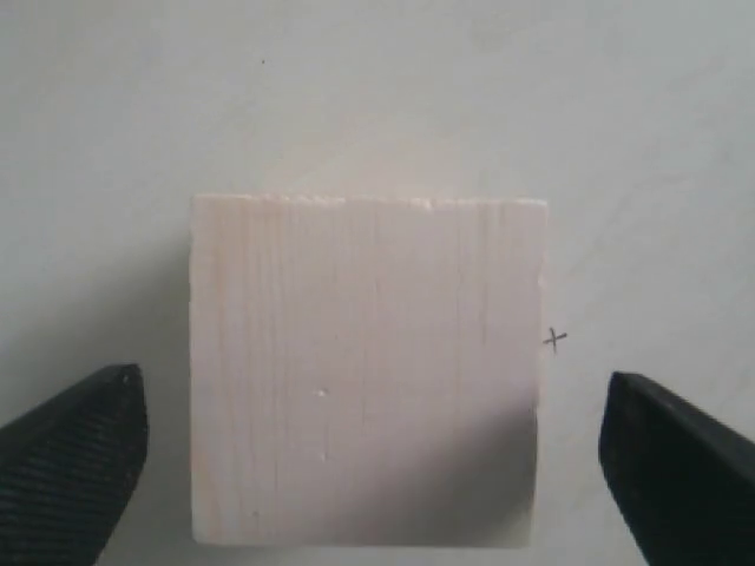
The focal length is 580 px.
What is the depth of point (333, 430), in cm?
13.3
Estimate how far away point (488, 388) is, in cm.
13.4
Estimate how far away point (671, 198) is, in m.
0.212
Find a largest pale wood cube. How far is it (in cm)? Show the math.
Pixel: (366, 330)
Endpoints: (191, 369), (537, 375)
Apparent size = √((537 − 191)² + (375 − 369)²) = 346 px
Physical size ≈ 7.9 cm
Depth = focal length × physical size / apparent size = 580 × 7.9 / 346 = 13.2 cm
